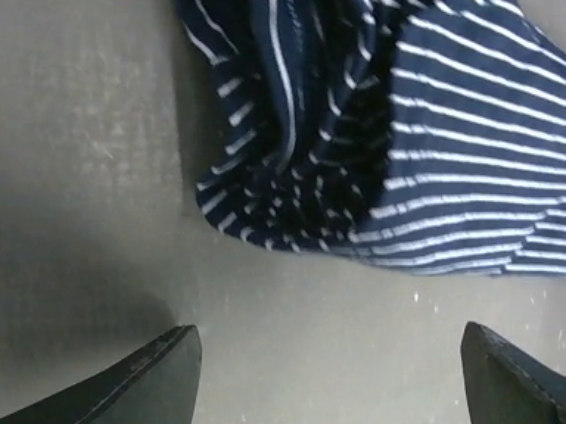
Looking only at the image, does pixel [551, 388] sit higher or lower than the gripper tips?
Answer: Lower.
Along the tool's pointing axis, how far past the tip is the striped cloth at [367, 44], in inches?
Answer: 1.6 in.
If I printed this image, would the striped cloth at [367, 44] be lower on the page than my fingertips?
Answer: No.
